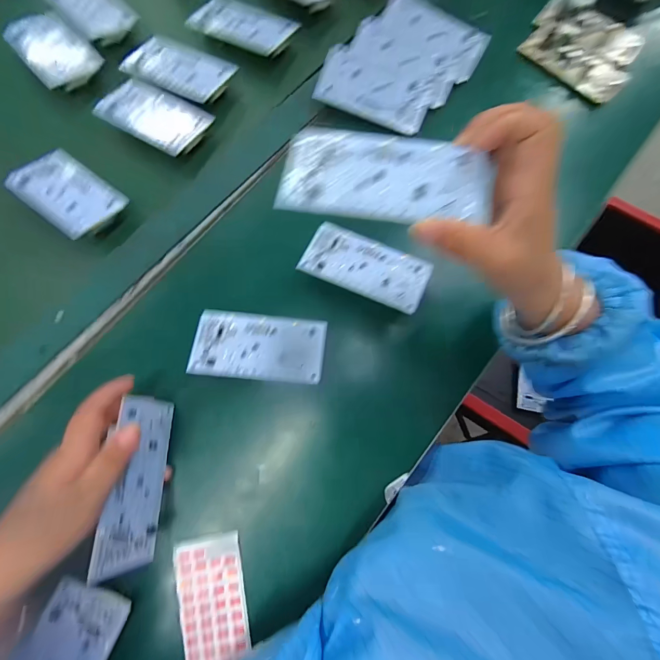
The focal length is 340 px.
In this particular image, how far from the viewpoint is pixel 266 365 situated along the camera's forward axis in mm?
297

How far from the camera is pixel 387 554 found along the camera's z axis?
0.202 metres

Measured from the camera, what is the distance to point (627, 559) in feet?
0.508

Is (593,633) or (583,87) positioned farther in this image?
(583,87)

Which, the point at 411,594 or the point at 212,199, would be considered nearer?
the point at 411,594

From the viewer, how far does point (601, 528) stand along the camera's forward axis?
0.563ft

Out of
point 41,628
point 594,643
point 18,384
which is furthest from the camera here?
point 18,384

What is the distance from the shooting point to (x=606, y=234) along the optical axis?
2.555 feet

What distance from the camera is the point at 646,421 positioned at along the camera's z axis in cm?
24.3

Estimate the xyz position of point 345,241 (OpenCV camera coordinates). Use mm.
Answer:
(15, -86, 330)

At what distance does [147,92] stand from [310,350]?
33.4cm

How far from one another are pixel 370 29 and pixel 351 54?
0.134 feet

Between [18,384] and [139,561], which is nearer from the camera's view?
[139,561]

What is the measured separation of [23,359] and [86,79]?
1.054 feet

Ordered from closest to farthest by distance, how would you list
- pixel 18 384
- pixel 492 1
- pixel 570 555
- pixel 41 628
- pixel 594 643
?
1. pixel 594 643
2. pixel 570 555
3. pixel 41 628
4. pixel 18 384
5. pixel 492 1

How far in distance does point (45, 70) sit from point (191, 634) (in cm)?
56.8

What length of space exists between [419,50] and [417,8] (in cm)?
5.8

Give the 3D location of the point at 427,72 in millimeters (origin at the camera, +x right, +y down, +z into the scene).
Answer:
(108, -285, 375)

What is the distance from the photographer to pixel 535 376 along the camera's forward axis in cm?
26.3

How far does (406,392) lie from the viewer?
0.436 m

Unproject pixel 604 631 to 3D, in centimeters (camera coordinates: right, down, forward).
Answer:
(11.1, 12.2, 13.7)

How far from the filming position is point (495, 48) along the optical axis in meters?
0.401

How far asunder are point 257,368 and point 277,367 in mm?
17
